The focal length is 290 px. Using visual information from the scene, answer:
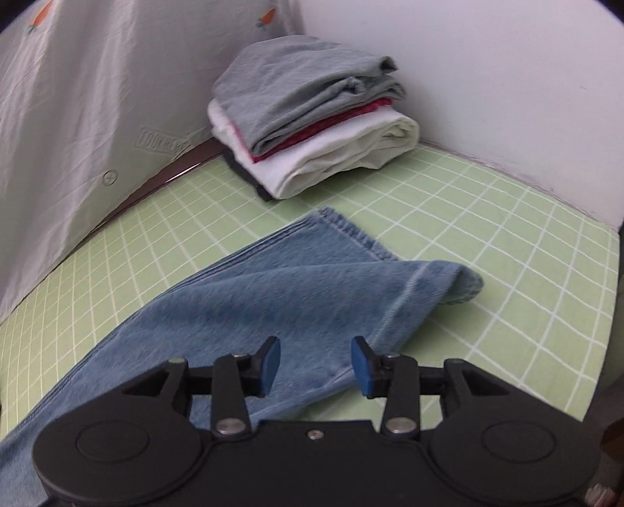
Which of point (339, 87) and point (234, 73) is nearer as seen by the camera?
point (339, 87)

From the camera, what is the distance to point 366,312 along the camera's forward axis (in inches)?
8.06

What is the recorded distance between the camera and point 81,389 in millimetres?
192

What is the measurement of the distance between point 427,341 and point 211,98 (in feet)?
1.805

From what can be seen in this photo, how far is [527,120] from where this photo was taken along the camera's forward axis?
274mm

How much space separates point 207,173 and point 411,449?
21.29 inches

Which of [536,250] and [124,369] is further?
[536,250]

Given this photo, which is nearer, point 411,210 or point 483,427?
point 483,427

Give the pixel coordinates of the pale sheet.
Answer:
[77,117]

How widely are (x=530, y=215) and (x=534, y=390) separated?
218mm

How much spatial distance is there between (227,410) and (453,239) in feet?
0.869

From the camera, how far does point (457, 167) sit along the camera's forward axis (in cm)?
36.7

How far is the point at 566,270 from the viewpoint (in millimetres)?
210

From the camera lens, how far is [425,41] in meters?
0.311

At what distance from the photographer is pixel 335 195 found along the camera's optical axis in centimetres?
35.3

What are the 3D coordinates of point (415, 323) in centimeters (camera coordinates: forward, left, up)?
(19.1, -6.7, -3.6)

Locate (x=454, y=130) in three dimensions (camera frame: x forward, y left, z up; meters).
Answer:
(0.385, -0.214, 0.221)

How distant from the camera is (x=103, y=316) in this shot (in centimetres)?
27.2
